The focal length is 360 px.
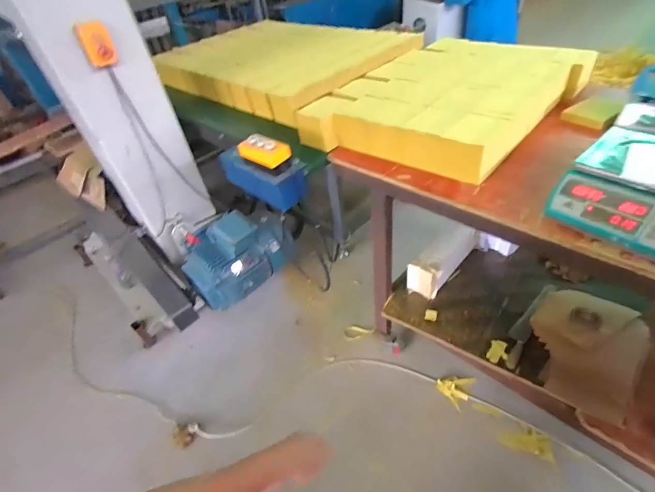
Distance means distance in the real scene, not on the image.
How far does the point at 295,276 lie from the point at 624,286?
1.25 m

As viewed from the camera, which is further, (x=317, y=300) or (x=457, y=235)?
(x=317, y=300)

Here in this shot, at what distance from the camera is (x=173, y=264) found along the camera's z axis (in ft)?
5.35

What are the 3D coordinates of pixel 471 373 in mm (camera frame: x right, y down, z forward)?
(578, 512, 1432)

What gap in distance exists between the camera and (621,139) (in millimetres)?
784

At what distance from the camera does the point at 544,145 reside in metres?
0.99

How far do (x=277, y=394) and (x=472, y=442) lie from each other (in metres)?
0.70

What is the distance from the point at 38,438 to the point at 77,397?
21.5 centimetres

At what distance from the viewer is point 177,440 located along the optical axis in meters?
1.33

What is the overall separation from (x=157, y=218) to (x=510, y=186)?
1330 millimetres

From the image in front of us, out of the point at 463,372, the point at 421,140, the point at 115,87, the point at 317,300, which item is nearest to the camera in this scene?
the point at 421,140

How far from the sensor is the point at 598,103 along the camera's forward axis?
39.46 inches

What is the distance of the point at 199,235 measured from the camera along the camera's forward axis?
4.956ft

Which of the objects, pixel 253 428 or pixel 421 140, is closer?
pixel 421 140

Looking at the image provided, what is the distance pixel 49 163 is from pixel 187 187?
1.07m

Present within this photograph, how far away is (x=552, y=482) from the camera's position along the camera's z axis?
3.495ft

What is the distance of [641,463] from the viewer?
2.823 ft

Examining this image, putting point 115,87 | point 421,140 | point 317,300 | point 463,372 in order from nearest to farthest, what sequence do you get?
point 421,140 → point 115,87 → point 463,372 → point 317,300

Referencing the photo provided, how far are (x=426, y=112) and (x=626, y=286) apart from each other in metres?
0.84

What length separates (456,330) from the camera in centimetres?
119.0

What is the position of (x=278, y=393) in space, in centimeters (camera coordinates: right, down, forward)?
(-18.3, 55.4, 133.4)

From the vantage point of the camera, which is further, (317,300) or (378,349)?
(317,300)

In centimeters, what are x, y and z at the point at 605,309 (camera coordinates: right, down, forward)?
(79.0, 18.0, 101.3)
